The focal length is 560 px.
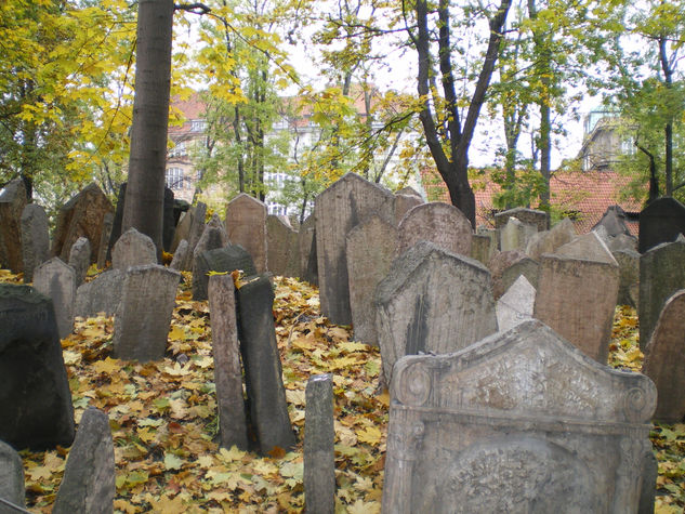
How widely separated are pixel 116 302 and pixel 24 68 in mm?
10434

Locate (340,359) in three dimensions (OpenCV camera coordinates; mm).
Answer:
(-20, 952, 5184)

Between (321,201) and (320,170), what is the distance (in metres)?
7.95

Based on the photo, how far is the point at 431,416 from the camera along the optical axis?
8.20 feet

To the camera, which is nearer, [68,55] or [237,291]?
[237,291]

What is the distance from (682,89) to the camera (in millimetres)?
14836

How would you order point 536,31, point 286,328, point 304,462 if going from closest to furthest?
1. point 304,462
2. point 286,328
3. point 536,31

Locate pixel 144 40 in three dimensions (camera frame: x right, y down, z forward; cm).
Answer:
(-256, -279, 723)

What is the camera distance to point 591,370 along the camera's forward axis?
2.52 m

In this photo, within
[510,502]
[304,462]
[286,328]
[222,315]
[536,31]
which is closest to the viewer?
[510,502]

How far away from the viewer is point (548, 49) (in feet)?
37.0

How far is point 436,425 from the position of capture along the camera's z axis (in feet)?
8.24

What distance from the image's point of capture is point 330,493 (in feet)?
10.3

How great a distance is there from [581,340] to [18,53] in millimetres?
11493

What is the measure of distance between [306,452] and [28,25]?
12.2 meters

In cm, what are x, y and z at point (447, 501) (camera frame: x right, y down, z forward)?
(47, 110, 253)

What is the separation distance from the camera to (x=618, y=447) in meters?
2.56

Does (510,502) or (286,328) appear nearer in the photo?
(510,502)

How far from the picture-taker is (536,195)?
49.9 feet

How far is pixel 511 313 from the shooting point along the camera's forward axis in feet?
17.8

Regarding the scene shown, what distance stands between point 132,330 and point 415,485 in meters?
3.22

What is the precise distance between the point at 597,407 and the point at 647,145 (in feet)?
77.0
